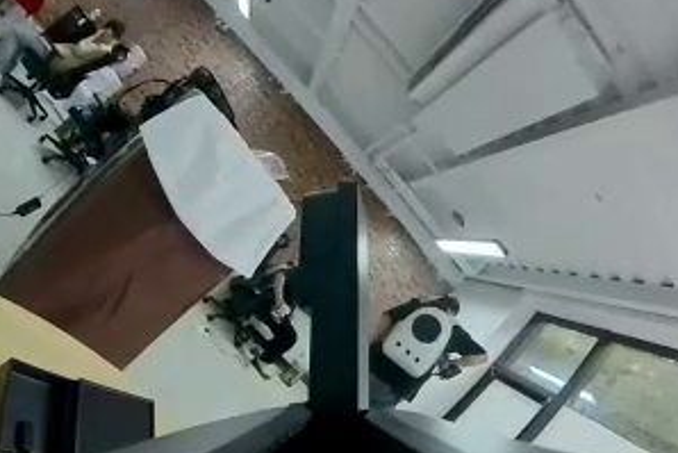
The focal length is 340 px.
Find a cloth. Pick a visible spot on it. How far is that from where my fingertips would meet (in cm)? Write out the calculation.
Where the fingertips would meet: at (353, 405), depth ≈ 11.0 cm
Cloth: at (221, 190), depth ≈ 76.8 cm
Forward = object depth - fingertip depth = 76.8 - 11.0 = 65.8 cm
Right of the fingertips ≈ -25.8 cm
Down from the fingertips ≈ -18.8 cm
Total distance = √(forward² + right² + down²) = √(65.8² + (-25.8)² + (-18.8)²) = 73.1 cm
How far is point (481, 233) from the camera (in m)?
4.01
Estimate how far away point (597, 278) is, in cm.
275.4
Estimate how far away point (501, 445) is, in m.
0.07
